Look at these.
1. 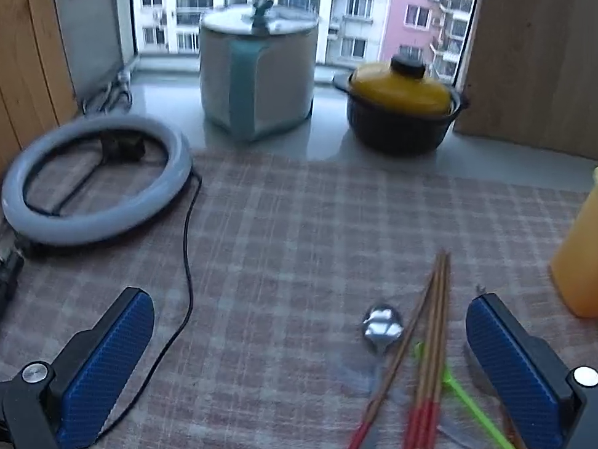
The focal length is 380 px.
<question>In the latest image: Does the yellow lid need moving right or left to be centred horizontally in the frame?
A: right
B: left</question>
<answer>B: left</answer>
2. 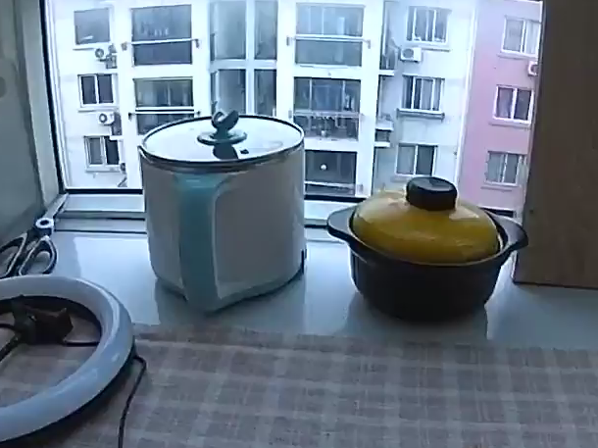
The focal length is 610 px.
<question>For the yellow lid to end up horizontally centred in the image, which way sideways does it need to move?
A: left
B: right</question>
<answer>A: left</answer>
